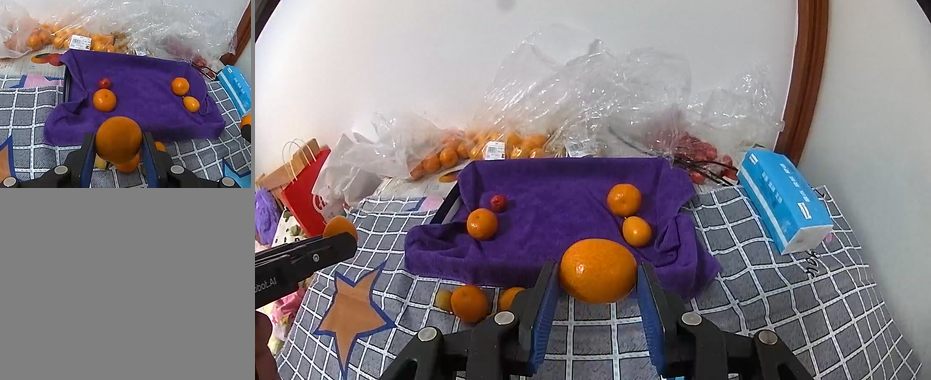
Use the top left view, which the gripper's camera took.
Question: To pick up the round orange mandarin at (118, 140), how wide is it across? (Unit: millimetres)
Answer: Approx. 29 millimetres.

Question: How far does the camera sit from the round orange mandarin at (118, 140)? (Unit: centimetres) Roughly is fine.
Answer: Approx. 10 centimetres.

